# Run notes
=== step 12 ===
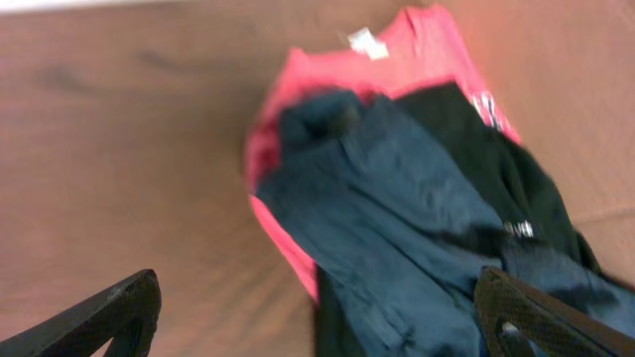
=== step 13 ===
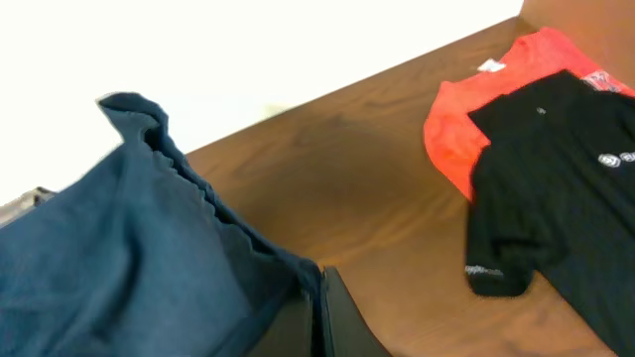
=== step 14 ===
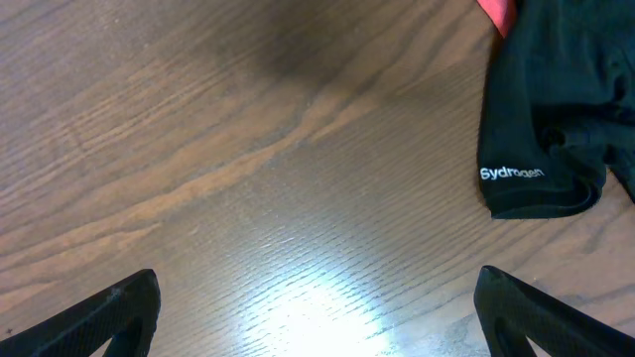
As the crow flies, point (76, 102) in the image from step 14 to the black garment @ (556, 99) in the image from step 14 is 37.8 cm.
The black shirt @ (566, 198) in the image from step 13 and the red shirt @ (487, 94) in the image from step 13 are 23.1 cm apart.
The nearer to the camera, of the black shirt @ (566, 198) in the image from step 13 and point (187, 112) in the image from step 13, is the black shirt @ (566, 198) in the image from step 13.
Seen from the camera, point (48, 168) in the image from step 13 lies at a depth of 59.6 cm.
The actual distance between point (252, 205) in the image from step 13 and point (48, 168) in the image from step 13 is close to 39.0 cm.
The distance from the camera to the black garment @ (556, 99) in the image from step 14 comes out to 23.8 cm.
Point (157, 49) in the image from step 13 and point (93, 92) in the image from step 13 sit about 13.0 cm from each other.
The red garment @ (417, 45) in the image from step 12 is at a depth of 41.4 cm.
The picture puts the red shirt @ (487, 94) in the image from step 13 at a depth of 59.8 cm.
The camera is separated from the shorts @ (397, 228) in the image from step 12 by 28.6 cm.
